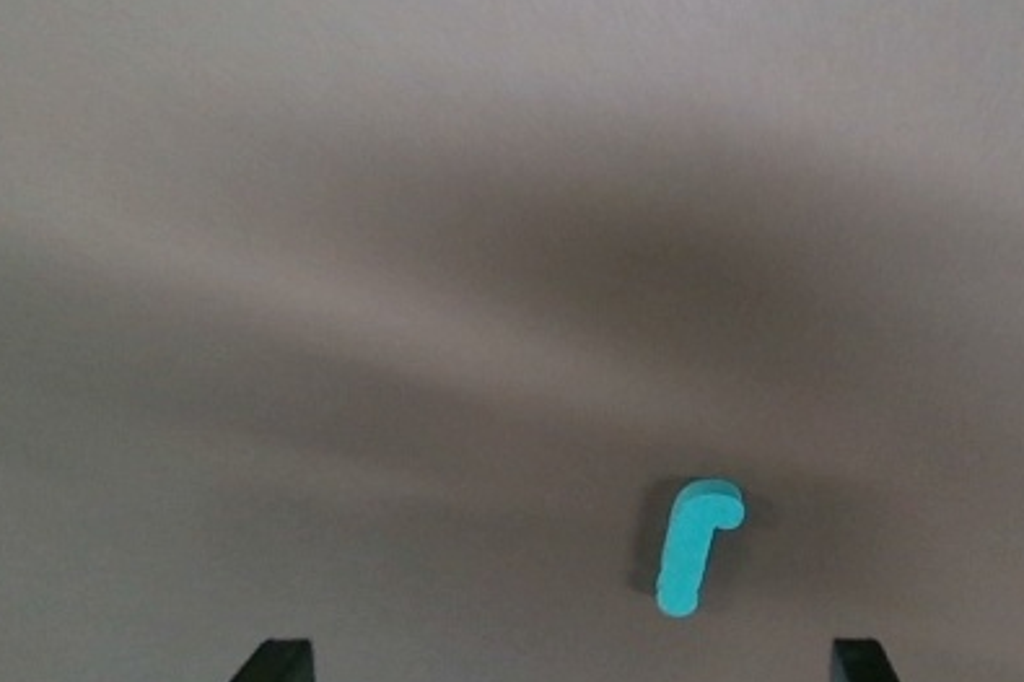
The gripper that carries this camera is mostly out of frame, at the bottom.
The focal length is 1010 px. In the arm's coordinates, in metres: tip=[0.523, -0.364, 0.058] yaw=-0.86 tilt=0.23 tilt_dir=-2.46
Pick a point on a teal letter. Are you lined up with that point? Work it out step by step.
Teal letter: pixel (696, 545)
Going straight down, the gripper lands at: (591, 473)
Offset right in the image ≈ 0.024 m
Offset up in the image ≈ -0.015 m
Image right, in the arm's axes = (cos(yaw), sin(yaw)) = (cos(-0.86), sin(-0.86)) = (0.652, -0.758)
Image up, in the arm's axes = (-sin(yaw), cos(yaw)) = (0.758, 0.652)
Move = offset right × image right + offset up × image up = 0.024 × (0.652, -0.758) + (-0.015) × (0.758, 0.652) = (0.004, -0.028) m
Target = tip + move = (0.523, -0.364) + (0.004, -0.028) = (0.527, -0.392) m
Distance to move = √(0.004² + (-0.028)²) = 0.028 m
Lined up (within 0.02 m)? 0.028 ≥ 0.02, so no
